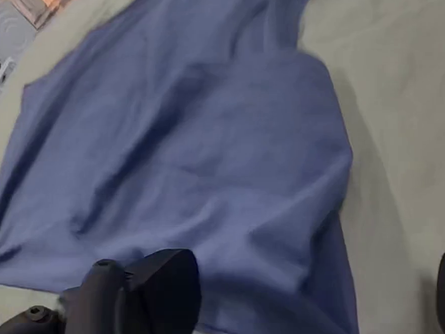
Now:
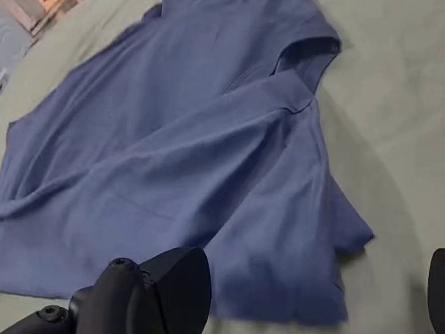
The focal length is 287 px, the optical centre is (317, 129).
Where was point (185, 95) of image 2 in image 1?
[198, 28]
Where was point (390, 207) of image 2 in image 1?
[358, 74]
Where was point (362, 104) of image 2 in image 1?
[339, 16]
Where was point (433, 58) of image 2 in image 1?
out of view
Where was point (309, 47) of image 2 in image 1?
out of view
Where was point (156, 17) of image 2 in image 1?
out of view
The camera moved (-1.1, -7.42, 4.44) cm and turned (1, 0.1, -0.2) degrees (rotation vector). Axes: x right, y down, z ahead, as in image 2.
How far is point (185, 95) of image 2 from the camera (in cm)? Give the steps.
Match in image 1: (198, 28)
Lens distortion: too large to triangulate
Estimated depth ≈ 23.6 cm
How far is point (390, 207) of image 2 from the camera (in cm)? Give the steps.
Match in image 1: (358, 74)
Lens distortion: small
Corrected for the turn = (358, 74) rotated by (-1, -0.1, 0.2) degrees = (358, 79)
Disparity in y = 79 − 207 = -128 px
Pixels from centre = 79 − 129 = -50 px
Depth = (focal length × move down − pixels from centre × move ahead) ÷ disparity = (287 × (-7.42) − (-50) × 4.44) ÷ (-128) = (-2129.54 − (-222)) ÷ (-128) = -1907.54 ÷ (-128) = 14.9 cm
